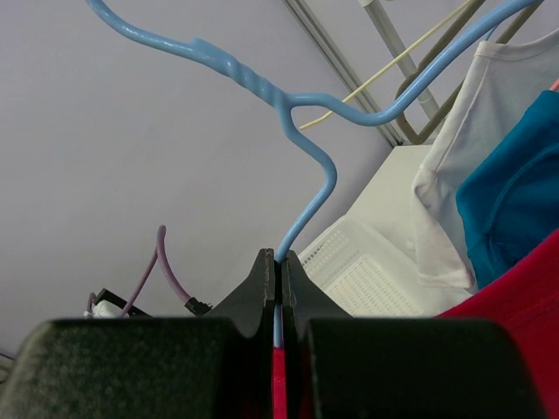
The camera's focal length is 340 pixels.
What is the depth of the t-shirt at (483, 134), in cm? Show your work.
Real size ≈ 25.9 cm
Edge pixels: (422, 284), (519, 46)
Size in the image = √((519 − 422)² + (284 − 46)²) = 257 px
Depth = focal length × real size / size in the image = 340 × 25.9 / 257 = 34.3 cm
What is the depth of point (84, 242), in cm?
72.2
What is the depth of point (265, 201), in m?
0.900
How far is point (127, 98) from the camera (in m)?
0.723
